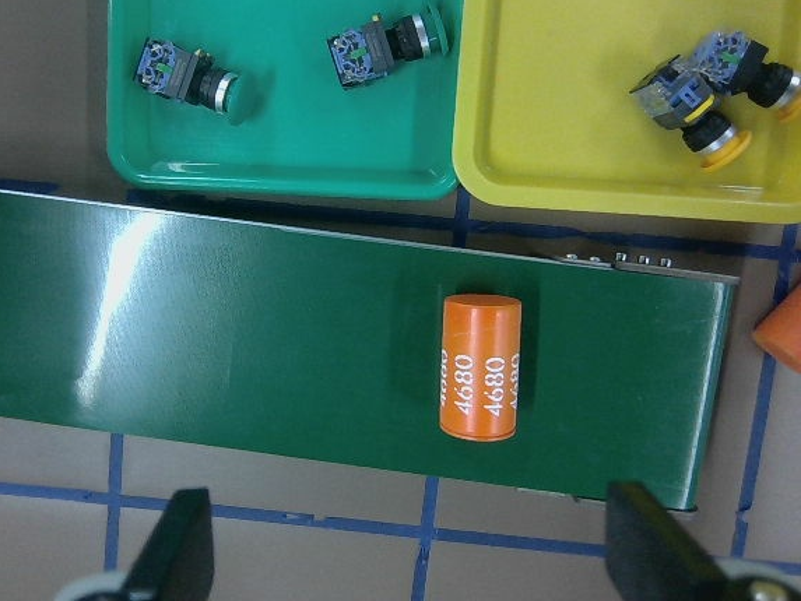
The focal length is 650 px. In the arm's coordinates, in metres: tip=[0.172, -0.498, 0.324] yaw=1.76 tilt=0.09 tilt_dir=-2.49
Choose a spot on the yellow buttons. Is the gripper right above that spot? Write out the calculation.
Yellow buttons: pixel (682, 104)
Where the gripper would land: (392, 342)
Offset right in the picture ≈ 0.194 m
Offset up in the picture ≈ 0.151 m
Picture right, in the arm's axes = (cos(yaw), sin(yaw)) = (cos(1.76), sin(1.76)) = (-0.188, 0.982)
Picture up, in the arm's axes = (-sin(yaw), cos(yaw)) = (-0.982, -0.188)
Move = offset right × picture right + offset up × picture up = 0.194 × (-0.188, 0.982) + 0.151 × (-0.982, -0.188) = (-0.185, 0.162) m
Goal = tip + move = (0.172, -0.498) + (-0.185, 0.162) = (-0.013, -0.336) m
Length of the move = √((-0.185)² + 0.162²) = 0.246 m
Lined up (within 0.02 m)? 0.246 ≥ 0.02, so no
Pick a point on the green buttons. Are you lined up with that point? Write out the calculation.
Green buttons: pixel (188, 70)
Where the gripper would land: (392, 342)
Offset right in the picture ≈ -0.135 m
Offset up in the picture ≈ 0.184 m
Picture right, in the arm's axes = (cos(yaw), sin(yaw)) = (cos(1.76), sin(1.76)) = (-0.188, 0.982)
Picture up, in the arm's axes = (-sin(yaw), cos(yaw)) = (-0.982, -0.188)
Move = offset right × picture right + offset up × picture up = -0.135 × (-0.188, 0.982) + 0.184 × (-0.982, -0.188) = (-0.155, -0.167) m
Goal = tip + move = (0.172, -0.498) + (-0.155, -0.167) = (0.017, -0.665) m
Length of the move = √((-0.155)² + (-0.167)²) = 0.228 m
Lined up (within 0.02 m)? 0.228 ≥ 0.02, so no
